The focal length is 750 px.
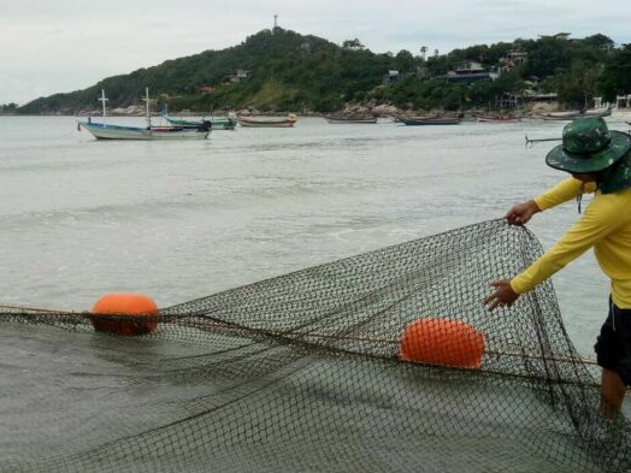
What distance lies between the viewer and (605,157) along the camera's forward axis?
3.44 m

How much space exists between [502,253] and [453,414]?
3.55 ft

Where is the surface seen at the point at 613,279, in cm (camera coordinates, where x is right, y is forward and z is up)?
(149, 371, -22)

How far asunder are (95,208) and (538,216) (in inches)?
465

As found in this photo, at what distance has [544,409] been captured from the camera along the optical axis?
15.1 feet

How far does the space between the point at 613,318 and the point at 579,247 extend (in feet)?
2.01

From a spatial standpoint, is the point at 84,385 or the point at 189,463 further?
the point at 84,385

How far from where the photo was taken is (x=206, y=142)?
6736 cm

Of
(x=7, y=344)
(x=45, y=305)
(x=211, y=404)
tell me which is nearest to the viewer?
(x=211, y=404)

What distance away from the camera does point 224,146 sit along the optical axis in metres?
61.0

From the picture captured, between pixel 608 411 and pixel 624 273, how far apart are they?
3.34 feet

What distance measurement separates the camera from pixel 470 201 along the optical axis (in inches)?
852

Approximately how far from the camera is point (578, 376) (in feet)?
15.3

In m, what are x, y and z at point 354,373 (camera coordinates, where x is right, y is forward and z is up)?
(0.28, 5.29, -0.98)

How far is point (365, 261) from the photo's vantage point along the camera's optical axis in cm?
519

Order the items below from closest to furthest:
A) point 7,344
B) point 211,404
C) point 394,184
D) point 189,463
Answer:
point 189,463
point 211,404
point 7,344
point 394,184

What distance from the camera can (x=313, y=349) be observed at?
5118 mm

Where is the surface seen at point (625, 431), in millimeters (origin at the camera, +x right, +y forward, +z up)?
(1644, 3924, -1035)

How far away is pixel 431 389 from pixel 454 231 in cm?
109

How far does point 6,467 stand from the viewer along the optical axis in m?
3.73

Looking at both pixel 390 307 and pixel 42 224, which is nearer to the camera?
pixel 390 307

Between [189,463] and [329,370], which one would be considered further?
[329,370]

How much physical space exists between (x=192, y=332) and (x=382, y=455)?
2.79 metres
